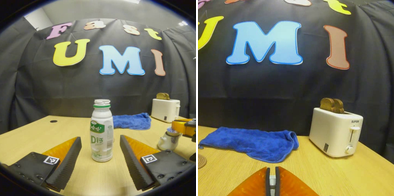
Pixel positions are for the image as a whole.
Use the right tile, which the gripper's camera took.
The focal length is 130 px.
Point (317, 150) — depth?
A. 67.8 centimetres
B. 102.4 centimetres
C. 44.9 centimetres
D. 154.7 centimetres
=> C.
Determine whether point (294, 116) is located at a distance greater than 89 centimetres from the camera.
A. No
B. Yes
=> A.
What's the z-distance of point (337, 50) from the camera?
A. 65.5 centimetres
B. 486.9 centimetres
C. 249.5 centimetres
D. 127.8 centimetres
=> A.
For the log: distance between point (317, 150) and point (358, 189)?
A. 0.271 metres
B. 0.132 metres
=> A.
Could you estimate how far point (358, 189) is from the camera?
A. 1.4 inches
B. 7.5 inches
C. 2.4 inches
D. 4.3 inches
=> B.
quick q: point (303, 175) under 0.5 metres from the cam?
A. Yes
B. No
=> A.
